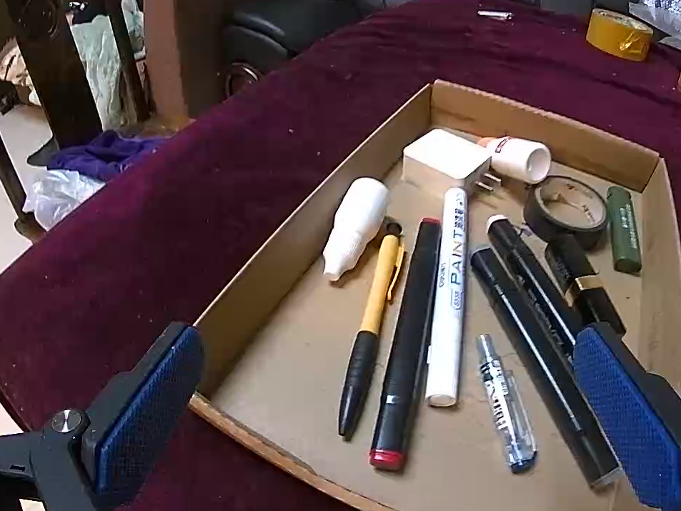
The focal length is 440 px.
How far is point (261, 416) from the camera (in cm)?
17.0
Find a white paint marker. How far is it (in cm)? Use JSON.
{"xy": [449, 291], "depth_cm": 21.4}
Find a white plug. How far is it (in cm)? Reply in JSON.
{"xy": [447, 159], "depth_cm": 28.6}
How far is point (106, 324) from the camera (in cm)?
19.1
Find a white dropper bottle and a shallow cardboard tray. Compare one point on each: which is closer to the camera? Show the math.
White dropper bottle: pixel (356, 224), depth ≈ 23.8 cm
Shallow cardboard tray: pixel (665, 291), depth ≈ 20.8 cm
Depths: 20.8 < 23.8
Closer: shallow cardboard tray
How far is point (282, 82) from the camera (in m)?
0.407
